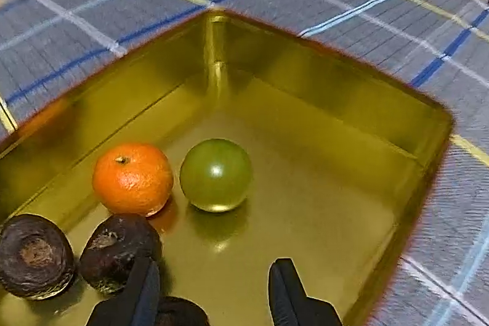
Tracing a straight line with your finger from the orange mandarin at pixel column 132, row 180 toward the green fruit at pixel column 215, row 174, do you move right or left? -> right
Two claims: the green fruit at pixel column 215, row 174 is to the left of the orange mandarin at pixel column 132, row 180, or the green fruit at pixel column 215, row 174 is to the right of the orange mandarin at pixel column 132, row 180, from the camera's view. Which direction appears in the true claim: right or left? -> right
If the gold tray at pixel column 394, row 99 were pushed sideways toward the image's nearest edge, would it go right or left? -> right
